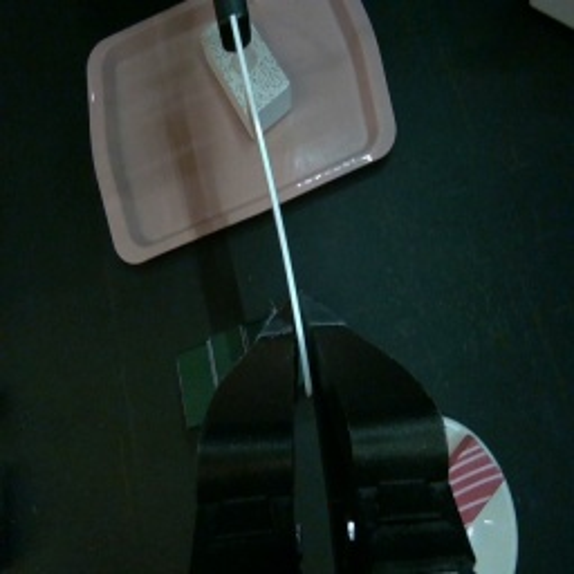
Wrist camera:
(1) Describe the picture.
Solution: A black gripper holds a thin metal rod or blade above a dark surface with a pink tray carrying a pale speckled block, a green striped object and a partly hidden round plate.
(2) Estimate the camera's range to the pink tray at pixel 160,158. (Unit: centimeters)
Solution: 24.0 cm
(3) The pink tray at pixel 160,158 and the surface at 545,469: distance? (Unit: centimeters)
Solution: 27.6 cm
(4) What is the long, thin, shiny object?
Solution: A metal rod or blade with a black end, possibly a utensil
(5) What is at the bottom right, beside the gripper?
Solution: A white plate with a red striped design
